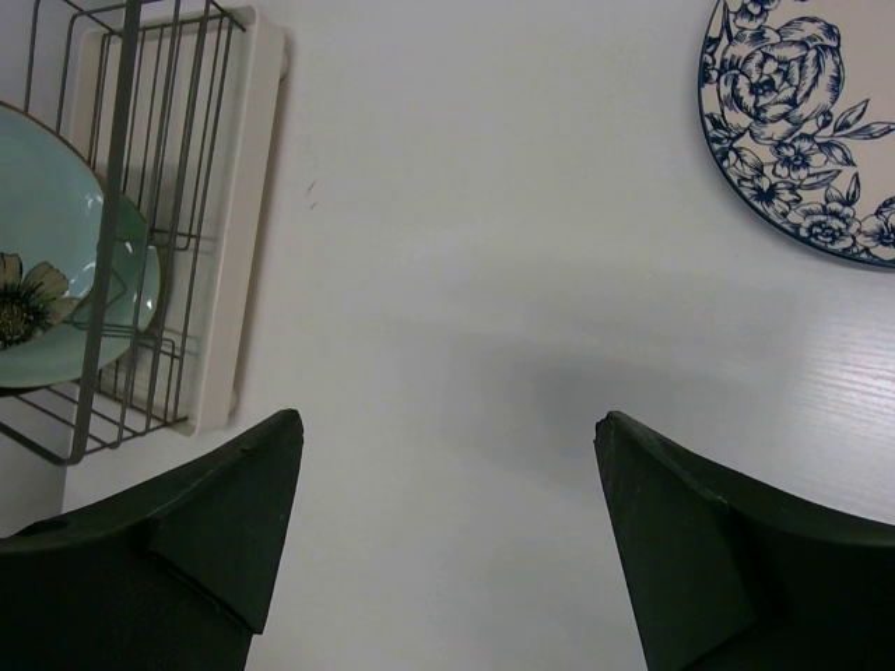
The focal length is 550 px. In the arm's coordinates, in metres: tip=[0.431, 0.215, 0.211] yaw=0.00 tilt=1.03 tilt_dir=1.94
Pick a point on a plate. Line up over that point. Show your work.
Plate: pixel (797, 94)
Going straight down, the gripper lands at: (636, 397)
Error right in the image: about 0.092 m
Error up in the image: about 0.163 m
Image right, in the arm's axes = (cos(yaw), sin(yaw)) = (cos(0.00), sin(0.00)) = (1.000, 0.000)
Image up, in the arm's axes = (-sin(yaw), cos(yaw)) = (0.000, 1.000)
Move = error right * image right + error up * image up = 0.092 * (1.000, 0.000) + 0.163 * (0.000, 1.000) = (0.092, 0.163) m
Goal = tip + move = (0.431, 0.215) + (0.092, 0.163) = (0.523, 0.378) m
Length of the move = sqrt(0.092^2 + 0.163^2) = 0.187 m
Lined up before the move (within 0.02 m)? 0.187 >= 0.02, so no
